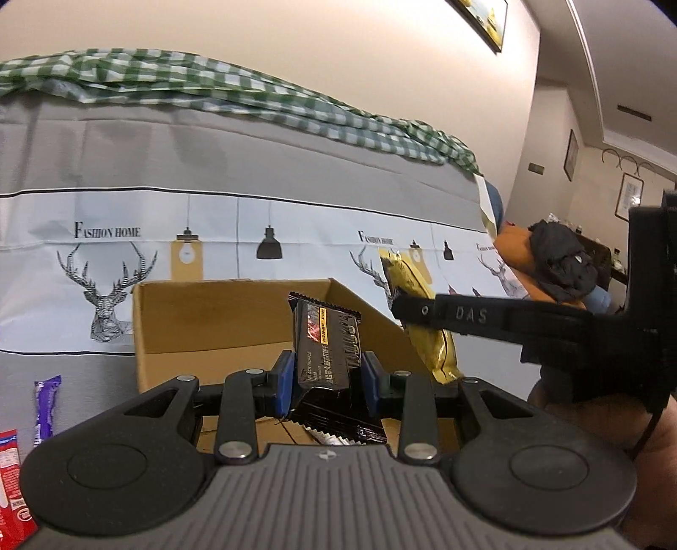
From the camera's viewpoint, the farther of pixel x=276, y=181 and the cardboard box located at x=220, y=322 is pixel x=276, y=181.
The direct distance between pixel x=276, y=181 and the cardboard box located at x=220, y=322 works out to 355 millimetres.
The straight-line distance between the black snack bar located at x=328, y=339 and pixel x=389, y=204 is 755 millimetres.
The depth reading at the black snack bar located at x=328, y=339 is 148 millimetres.
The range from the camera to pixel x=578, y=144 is 2706 millimetres.
